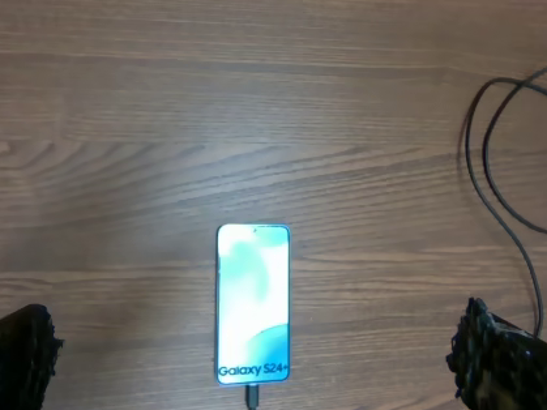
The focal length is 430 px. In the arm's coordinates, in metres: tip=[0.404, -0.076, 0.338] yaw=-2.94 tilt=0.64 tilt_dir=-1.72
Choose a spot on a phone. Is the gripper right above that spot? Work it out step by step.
Phone: pixel (255, 303)
Going straight down, the gripper lands at: (174, 258)
Error right in the image ≈ 0.082 m
Error up in the image ≈ -0.045 m
Image right, in the arm's axes = (cos(yaw), sin(yaw)) = (cos(-2.94), sin(-2.94)) = (-0.980, -0.200)
Image up, in the arm's axes = (-sin(yaw), cos(yaw)) = (0.200, -0.980)
Move = error right × image right + error up × image up = 0.082 × (-0.980, -0.200) + (-0.045) × (0.200, -0.980) = (-0.089, 0.028) m
New position = tip + move = (0.404, -0.076) + (-0.089, 0.028) = (0.315, -0.048) m
Distance to move = √((-0.089)² + 0.028²) = 0.093 m
Lined up (within 0.02 m)? 0.093 ≥ 0.02, so no
